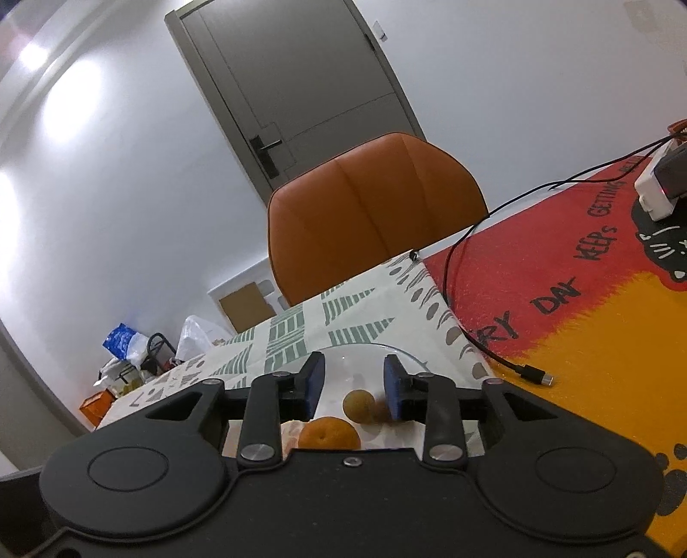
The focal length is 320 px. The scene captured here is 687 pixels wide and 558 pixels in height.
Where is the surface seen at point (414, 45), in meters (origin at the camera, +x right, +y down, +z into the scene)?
(0.247, -0.951, 1.005)

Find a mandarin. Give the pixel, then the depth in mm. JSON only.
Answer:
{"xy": [329, 434], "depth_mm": 192}

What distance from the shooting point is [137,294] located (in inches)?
64.24

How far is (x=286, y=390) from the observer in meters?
0.098

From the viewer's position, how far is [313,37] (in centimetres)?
124.8

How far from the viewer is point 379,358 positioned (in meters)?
0.241

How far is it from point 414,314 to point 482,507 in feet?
0.906

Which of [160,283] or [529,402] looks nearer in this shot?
[529,402]

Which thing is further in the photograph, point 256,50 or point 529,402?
point 256,50

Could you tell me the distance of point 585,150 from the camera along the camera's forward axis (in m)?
0.561

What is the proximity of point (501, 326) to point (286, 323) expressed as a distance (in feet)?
0.957

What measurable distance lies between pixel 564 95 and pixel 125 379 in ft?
8.766

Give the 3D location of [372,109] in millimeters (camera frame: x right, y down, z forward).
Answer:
(99, -871, 1437)

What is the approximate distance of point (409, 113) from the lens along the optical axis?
1463 mm

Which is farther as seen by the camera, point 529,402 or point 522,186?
point 522,186

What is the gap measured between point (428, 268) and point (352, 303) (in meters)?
0.106

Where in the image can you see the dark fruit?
(380,411)

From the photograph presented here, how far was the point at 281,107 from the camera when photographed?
4.520 ft

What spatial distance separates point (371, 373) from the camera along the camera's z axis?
0.244 meters
